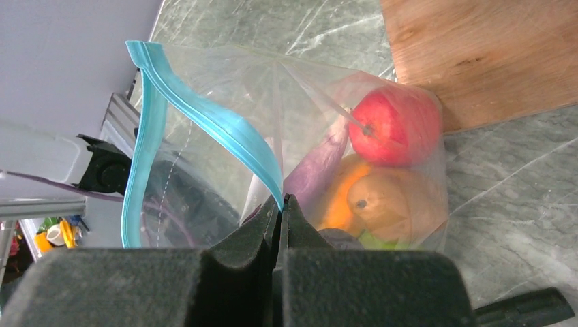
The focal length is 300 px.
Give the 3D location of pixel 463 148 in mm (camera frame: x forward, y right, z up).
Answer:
(275, 158, 13)

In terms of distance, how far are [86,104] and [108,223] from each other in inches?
10.47

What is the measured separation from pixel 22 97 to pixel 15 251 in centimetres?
83.9

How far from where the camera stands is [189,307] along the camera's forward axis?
31 mm

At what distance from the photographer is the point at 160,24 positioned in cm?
58.6

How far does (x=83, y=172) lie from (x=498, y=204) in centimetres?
48.2

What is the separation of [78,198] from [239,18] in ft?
1.97

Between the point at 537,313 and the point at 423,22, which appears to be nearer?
the point at 537,313

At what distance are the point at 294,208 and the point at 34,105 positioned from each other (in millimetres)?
704

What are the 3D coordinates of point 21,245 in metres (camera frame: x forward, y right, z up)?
(1.041, -0.970, -0.297)

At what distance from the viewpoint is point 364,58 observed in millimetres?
337

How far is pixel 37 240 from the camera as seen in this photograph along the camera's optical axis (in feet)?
2.36

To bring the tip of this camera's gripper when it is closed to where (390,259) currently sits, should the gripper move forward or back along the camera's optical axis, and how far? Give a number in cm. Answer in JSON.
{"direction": "back", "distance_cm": 11.7}

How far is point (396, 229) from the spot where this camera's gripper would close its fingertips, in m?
0.10

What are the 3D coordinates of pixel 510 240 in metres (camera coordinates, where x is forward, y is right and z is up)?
(0.251, 0.185, -0.067)

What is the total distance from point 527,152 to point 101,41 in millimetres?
731

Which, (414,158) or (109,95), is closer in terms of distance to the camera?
(414,158)

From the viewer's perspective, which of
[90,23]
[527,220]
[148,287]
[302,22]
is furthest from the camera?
[90,23]

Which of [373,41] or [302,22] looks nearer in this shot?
[373,41]

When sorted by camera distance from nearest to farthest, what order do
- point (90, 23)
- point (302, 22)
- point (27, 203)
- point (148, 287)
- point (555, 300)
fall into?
point (148, 287) → point (555, 300) → point (302, 22) → point (90, 23) → point (27, 203)

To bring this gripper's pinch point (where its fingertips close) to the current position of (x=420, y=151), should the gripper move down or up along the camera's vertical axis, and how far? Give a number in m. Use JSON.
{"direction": "up", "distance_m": 0.027}

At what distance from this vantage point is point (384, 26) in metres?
0.33

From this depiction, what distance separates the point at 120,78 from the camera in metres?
0.67

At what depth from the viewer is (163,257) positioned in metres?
0.03

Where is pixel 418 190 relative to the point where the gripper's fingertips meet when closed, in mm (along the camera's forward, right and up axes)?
(75, 100, -3)

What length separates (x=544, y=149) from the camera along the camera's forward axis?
0.24m

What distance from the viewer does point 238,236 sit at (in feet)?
0.29
